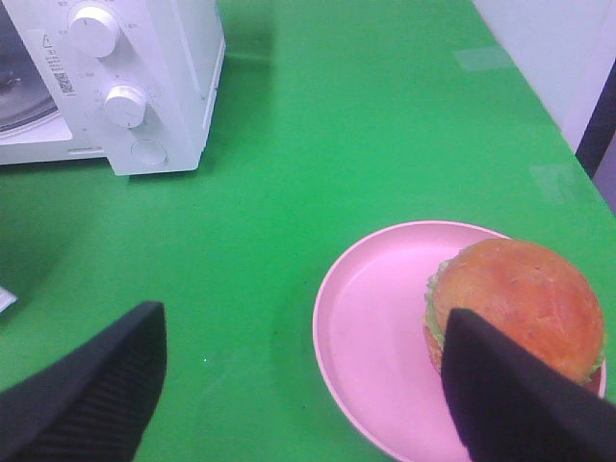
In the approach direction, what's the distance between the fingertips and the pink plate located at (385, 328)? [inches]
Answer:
9 inches
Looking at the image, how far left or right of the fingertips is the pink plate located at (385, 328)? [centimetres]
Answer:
7 centimetres right
